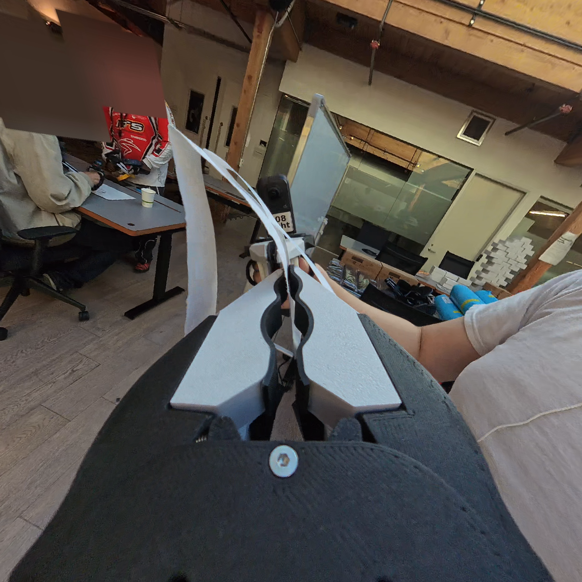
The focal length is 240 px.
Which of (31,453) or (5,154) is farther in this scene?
(5,154)

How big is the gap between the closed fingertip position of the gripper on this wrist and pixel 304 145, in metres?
0.563

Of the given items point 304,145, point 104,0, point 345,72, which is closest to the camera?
point 304,145

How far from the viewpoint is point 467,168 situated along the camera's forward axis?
14.250ft

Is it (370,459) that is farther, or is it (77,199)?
(77,199)

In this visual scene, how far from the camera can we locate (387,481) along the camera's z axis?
0.154 ft

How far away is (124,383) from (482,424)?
161.3 cm

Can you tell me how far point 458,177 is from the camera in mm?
4442

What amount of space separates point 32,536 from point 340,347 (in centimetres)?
139.1

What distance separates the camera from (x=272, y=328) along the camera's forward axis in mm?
107

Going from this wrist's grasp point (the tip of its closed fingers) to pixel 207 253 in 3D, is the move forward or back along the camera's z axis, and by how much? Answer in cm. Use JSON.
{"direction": "back", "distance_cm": 2.6}

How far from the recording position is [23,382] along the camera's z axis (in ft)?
3.871

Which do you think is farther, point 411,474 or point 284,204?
point 284,204

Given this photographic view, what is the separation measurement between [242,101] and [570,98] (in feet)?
14.996

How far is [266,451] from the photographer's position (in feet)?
0.170

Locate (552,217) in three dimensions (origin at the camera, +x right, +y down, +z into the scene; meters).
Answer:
(4.646, -1.306, 4.339)

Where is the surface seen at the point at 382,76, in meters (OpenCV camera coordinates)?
(1.548, -3.615, 4.122)

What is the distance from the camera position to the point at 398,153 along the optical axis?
4535mm

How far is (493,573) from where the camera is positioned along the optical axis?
0.037 m

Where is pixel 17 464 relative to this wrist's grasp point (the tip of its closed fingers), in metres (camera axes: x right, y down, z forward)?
(-1.053, 0.682, 0.789)

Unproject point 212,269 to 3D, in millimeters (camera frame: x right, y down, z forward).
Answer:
(-43, -12, 133)

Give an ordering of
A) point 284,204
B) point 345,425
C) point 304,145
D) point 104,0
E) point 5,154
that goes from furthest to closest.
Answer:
point 104,0 → point 5,154 → point 304,145 → point 284,204 → point 345,425

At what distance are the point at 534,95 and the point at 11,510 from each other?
6.438 meters

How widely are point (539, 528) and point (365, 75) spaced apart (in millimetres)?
5660

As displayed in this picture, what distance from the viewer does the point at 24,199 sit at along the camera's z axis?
1231mm

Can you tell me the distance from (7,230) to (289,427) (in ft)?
5.948

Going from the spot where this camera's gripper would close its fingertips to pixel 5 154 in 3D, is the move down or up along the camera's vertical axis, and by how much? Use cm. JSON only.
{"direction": "up", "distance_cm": 62.7}
